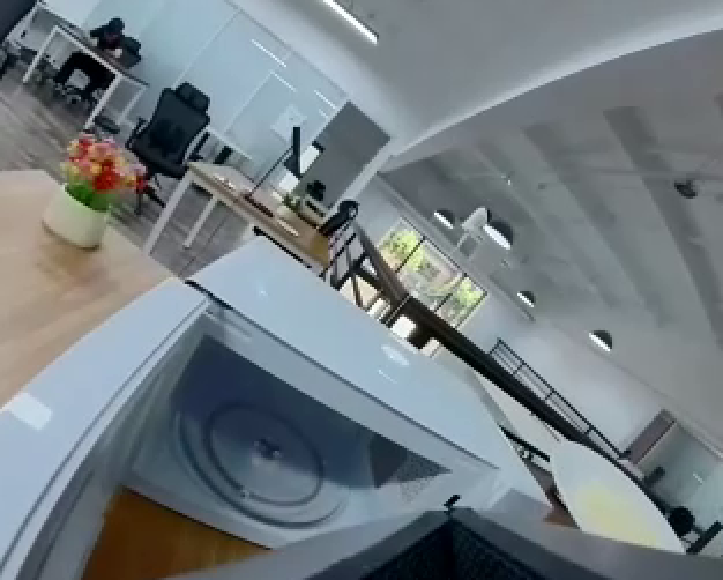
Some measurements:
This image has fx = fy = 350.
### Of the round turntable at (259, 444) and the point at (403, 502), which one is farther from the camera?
the round turntable at (259, 444)

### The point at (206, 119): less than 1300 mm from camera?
no

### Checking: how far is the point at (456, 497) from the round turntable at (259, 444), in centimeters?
approx. 27.3 cm

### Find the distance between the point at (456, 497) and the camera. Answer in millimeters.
approx. 347 mm

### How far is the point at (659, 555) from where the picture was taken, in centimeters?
approx. 4.7 cm

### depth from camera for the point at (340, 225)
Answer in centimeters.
approx. 308.2 cm

